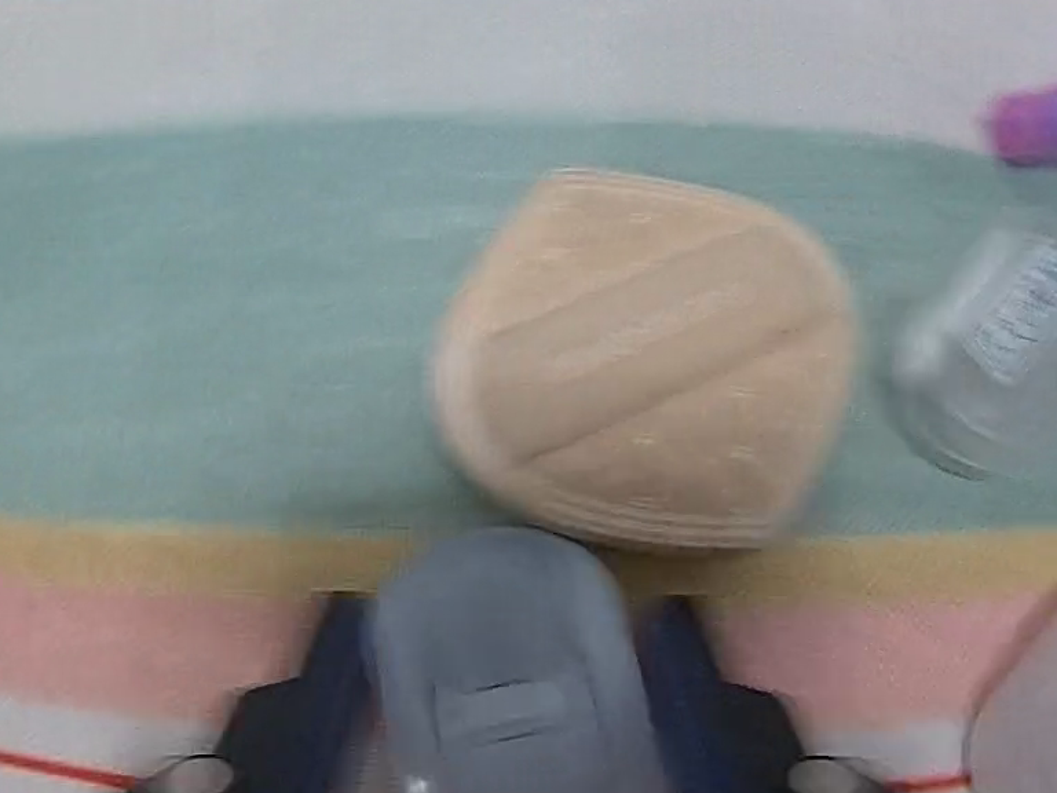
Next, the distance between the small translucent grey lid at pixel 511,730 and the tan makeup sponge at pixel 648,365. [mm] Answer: Roughly 56mm in a straight line.
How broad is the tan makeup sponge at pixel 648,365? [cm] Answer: Around 6cm across.
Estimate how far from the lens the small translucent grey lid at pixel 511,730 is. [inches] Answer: I'd estimate 4in.
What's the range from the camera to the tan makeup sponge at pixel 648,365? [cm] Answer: Estimated at 13cm.
